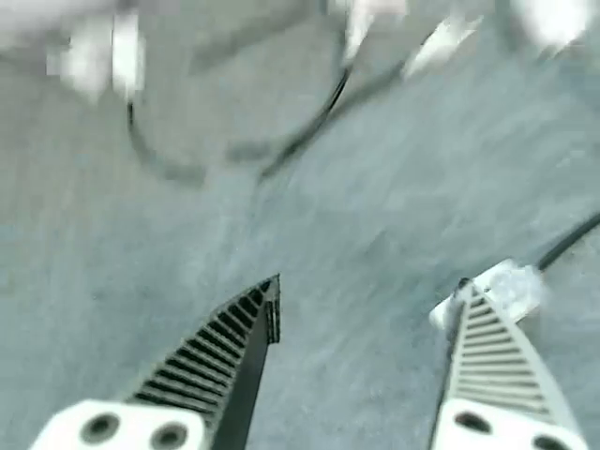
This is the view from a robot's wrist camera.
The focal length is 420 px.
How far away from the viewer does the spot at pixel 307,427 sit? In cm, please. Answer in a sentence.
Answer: Seen from the camera, the spot at pixel 307,427 lies at a depth of 24.0 centimeters.
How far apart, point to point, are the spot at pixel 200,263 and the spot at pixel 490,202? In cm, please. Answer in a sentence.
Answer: The straight-line distance between the spot at pixel 200,263 and the spot at pixel 490,202 is 18.9 centimeters.
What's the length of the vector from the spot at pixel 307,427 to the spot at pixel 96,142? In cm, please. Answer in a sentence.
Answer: The vector from the spot at pixel 307,427 to the spot at pixel 96,142 has a length of 27.5 centimeters.
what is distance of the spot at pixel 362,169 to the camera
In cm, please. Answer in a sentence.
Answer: From the lens, the spot at pixel 362,169 is about 27.7 centimeters away.
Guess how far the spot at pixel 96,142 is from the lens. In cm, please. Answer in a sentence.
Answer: Judging by eye, the spot at pixel 96,142 is 35.2 centimeters from the camera.
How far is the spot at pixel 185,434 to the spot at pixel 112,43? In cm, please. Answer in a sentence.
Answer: The direct distance between the spot at pixel 185,434 and the spot at pixel 112,43 works out to 35.3 centimeters.
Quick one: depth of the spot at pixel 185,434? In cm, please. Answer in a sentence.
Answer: The estimated depth of the spot at pixel 185,434 from the camera is 7.2 centimeters.
